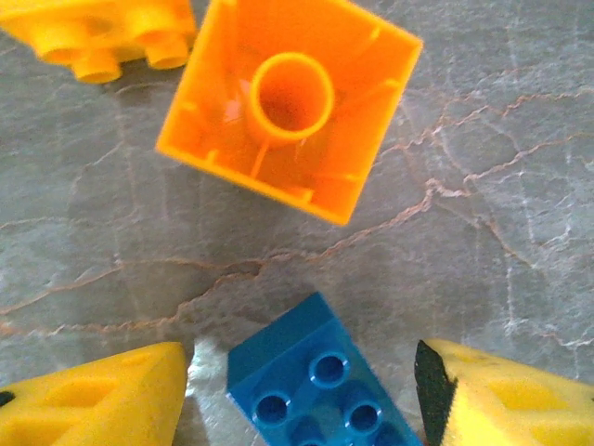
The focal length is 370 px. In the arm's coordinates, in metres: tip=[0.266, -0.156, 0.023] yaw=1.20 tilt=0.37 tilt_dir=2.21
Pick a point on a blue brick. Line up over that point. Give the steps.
Blue brick: pixel (316, 390)
Going straight down, the gripper lands at: (297, 359)
Offset right in the image ≈ 0.002 m
Offset up in the image ≈ -0.003 m
Image right, in the arm's axes = (cos(yaw), sin(yaw)) = (cos(1.20), sin(1.20)) = (0.362, 0.932)
Image up, in the arm's axes = (-sin(yaw), cos(yaw)) = (-0.932, 0.362)
Move = offset right × image right + offset up × image up = 0.002 × (0.362, 0.932) + (-0.003) × (-0.932, 0.362) = (0.004, 0.001) m
Target = tip + move = (0.266, -0.156) + (0.004, 0.001) = (0.270, -0.155) m
Distance to move = √(0.004² + 0.001²) = 0.004 m
Lined up before moving (within 0.02 m)? 0.004 < 0.02, so yes
